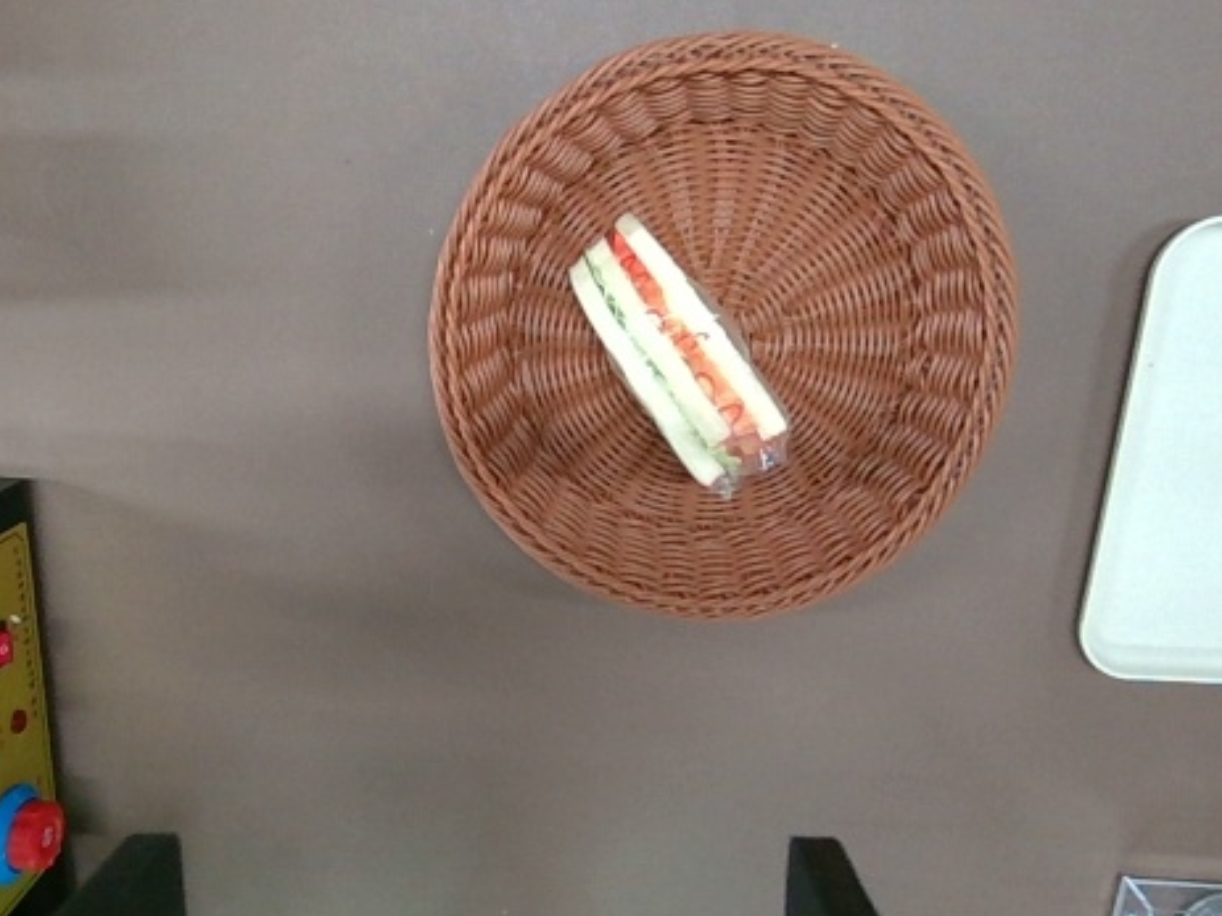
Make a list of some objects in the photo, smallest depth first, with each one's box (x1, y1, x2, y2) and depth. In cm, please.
1. wrapped sandwich: [570, 216, 789, 496], 48.4 cm
2. brown wicker basket: [430, 32, 1016, 618], 53.4 cm

